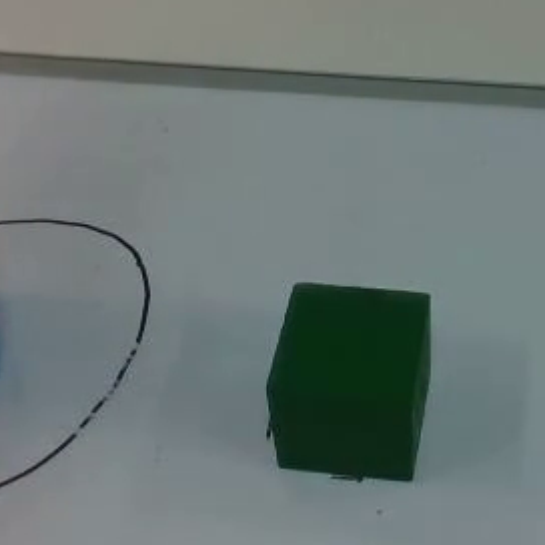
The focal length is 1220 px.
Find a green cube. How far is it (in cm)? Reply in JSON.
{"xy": [349, 379], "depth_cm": 39.5}
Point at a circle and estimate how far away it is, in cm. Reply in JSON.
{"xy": [143, 319], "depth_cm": 48.5}
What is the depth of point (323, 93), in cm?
58.0
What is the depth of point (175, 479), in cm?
43.3
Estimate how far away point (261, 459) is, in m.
0.44
